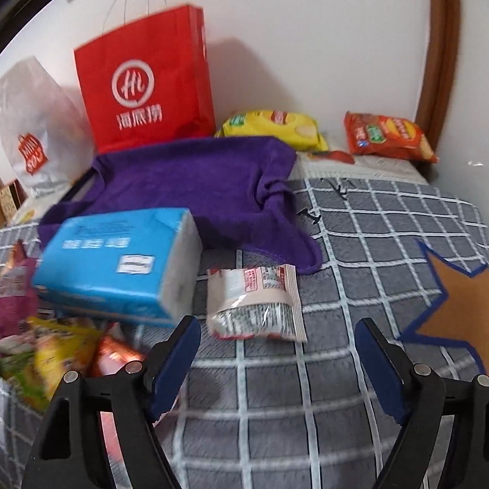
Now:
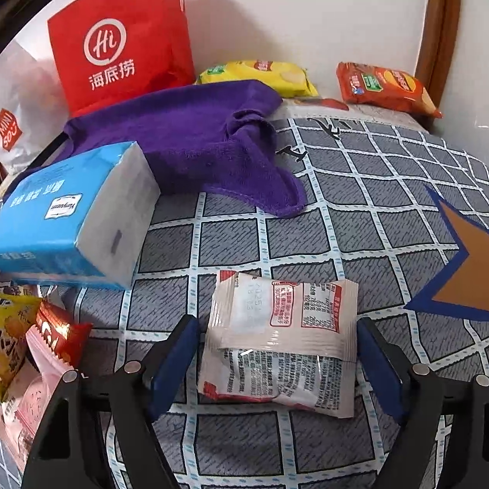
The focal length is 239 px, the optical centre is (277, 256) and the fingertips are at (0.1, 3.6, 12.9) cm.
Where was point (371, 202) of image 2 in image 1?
[371, 259]
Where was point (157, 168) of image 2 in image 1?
[202, 229]
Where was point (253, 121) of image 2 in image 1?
[280, 191]
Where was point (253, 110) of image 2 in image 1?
[278, 179]
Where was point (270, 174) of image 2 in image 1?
[295, 240]
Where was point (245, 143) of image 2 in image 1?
[276, 215]
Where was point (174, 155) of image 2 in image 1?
[219, 221]
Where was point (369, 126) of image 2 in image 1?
[372, 184]
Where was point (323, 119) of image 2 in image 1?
[334, 179]
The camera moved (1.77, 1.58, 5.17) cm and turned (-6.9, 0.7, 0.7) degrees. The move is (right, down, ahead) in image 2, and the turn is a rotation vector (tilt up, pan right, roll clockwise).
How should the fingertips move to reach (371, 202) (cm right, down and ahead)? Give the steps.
In image 1: (371, 259)
Lens distortion: too large to triangulate
Depth by eye ≈ 16.6 cm
Right of the camera ≈ 7.0 cm
Down from the camera ≈ -4.0 cm
From the fingertips = (right, down, depth) - fingertips = (7.0, -4.0, 16.6) - (0.1, 3.6, 12.9) = (6.9, -7.6, 3.7) cm
Between the fingers? no
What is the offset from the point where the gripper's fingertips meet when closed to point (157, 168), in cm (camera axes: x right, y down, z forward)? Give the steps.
In image 1: (202, 229)
Lens distortion: too large to triangulate
Depth by eye ≈ 14.9 cm
Right of the camera ≈ -8.7 cm
Down from the camera ≈ -6.4 cm
From the fingertips = (right, down, depth) - fingertips = (-8.7, -6.4, 14.9) - (0.1, 3.6, 12.9) = (-8.8, -10.0, 2.0) cm
Between the fingers? no
